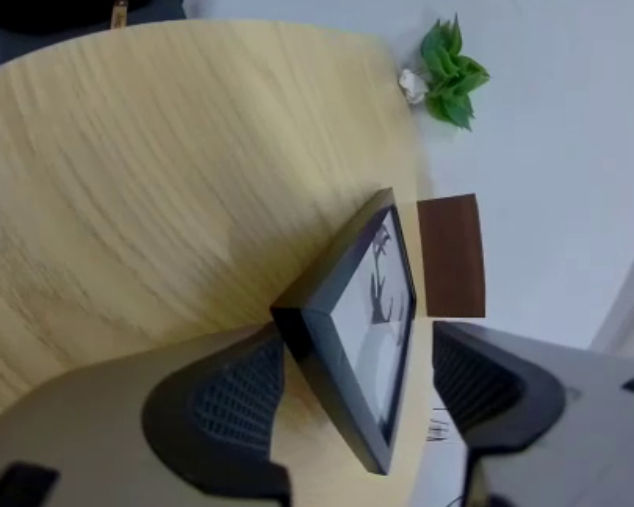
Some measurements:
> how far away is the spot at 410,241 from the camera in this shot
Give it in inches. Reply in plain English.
I'd estimate 13.2 inches.
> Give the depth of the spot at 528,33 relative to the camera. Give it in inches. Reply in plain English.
Its depth is about 7.7 inches.
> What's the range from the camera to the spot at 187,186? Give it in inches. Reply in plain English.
I'd say 3.9 inches.
